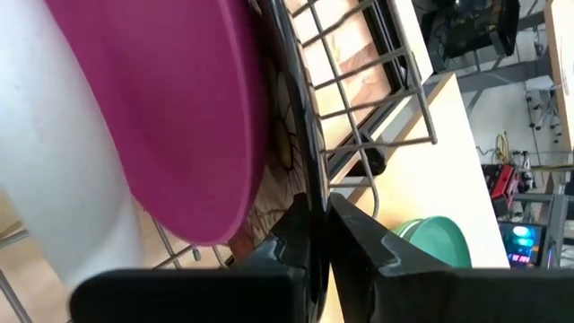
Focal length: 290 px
Do you think the spot at (x=475, y=178) or the spot at (x=497, y=167) is closer to the camera?
The spot at (x=475, y=178).
Depth ordering question: the spot at (x=293, y=168) in front of the spot at (x=385, y=241) relative to the camera?
No.
distance camera the spot at (x=29, y=289)
Approx. 207 millimetres.
What's the as-the-crow-flies distance from the spot at (x=293, y=168) to the spot at (x=465, y=14)?
Approx. 2565 millimetres.
what is distance of the spot at (x=465, y=14) to the camera
Approx. 2057 millimetres.
What's the 3D distance the spot at (x=385, y=241) to the spot at (x=497, y=167)?
Approx. 2910 millimetres.
What's the depth to the spot at (x=500, y=51)?
Approx. 1899 millimetres.
